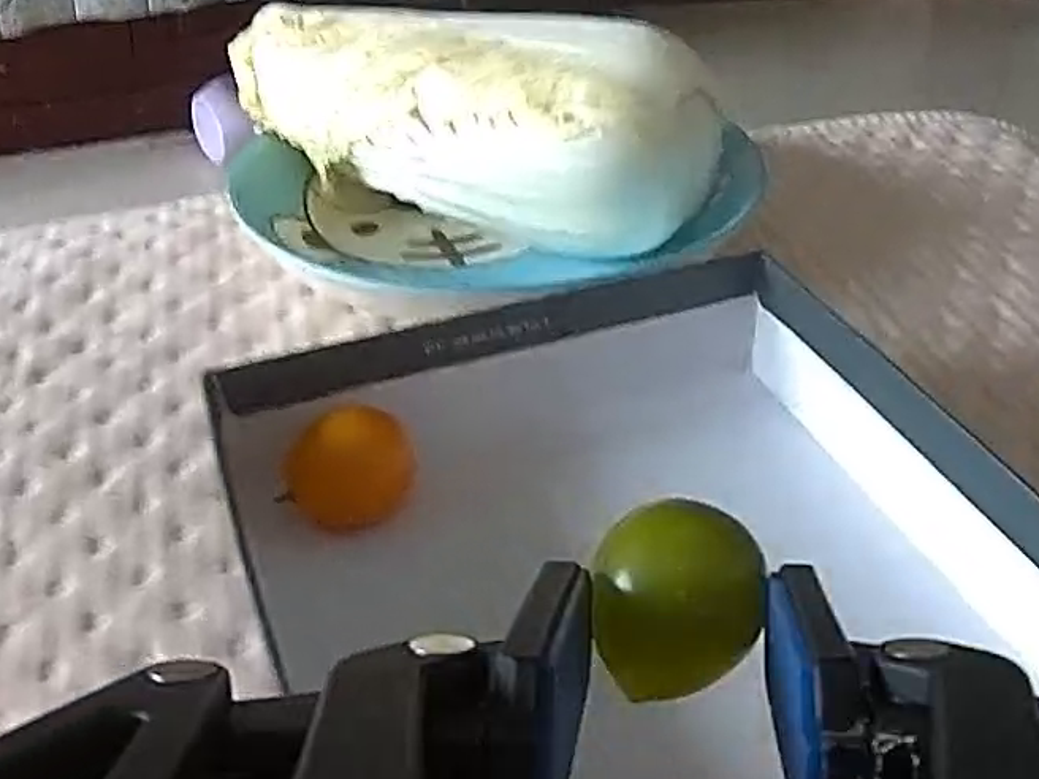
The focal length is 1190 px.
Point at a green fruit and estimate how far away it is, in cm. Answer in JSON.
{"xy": [680, 619], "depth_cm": 14.9}
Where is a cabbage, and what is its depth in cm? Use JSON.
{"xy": [494, 141], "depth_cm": 40.2}
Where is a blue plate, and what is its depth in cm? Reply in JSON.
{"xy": [732, 212], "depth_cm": 42.5}
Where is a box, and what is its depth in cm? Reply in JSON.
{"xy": [978, 490], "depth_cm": 28.9}
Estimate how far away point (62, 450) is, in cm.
33.0
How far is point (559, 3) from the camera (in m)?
2.153
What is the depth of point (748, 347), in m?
0.376
